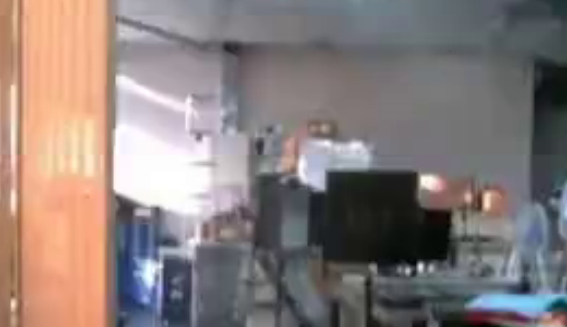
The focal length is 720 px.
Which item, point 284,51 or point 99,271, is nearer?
point 99,271

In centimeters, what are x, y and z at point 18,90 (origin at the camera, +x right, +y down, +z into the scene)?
(-50.0, -13.5, 139.7)

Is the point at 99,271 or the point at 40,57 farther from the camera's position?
the point at 40,57

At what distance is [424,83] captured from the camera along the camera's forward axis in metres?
7.32

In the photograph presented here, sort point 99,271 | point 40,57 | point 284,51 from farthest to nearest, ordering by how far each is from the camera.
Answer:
point 284,51
point 40,57
point 99,271

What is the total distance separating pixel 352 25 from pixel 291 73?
2.553ft

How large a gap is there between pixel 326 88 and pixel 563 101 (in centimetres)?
237.7

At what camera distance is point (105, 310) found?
1062 mm

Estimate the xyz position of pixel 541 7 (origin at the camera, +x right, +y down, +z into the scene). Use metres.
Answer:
(2.511, -1.494, 7.099)

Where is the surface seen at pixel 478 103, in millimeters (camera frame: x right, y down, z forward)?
(1988, -594, 7366)

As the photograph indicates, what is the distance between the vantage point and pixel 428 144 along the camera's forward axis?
7.32 metres

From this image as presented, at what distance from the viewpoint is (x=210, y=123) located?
7.15 m

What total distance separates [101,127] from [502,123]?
6.80 meters

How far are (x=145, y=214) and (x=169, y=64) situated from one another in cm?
147.2

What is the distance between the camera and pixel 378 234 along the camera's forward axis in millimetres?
2449

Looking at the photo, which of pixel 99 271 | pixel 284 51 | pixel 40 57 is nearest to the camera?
pixel 99 271

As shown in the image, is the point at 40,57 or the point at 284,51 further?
the point at 284,51

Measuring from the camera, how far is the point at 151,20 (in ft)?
22.07

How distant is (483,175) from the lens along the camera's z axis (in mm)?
7380

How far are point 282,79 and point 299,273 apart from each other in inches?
131.40

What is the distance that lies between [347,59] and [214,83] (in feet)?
4.34

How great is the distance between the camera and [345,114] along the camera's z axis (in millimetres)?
7232

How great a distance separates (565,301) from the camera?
6.715ft
